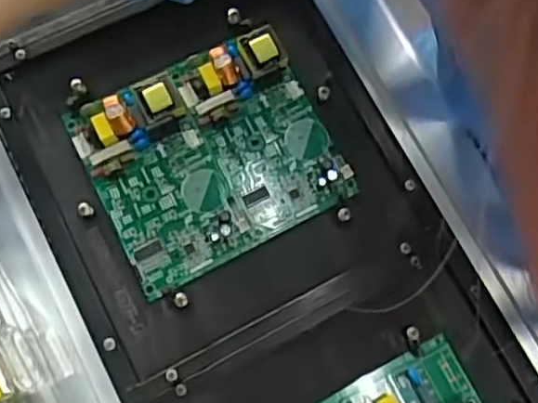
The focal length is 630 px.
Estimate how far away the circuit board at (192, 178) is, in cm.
43.6
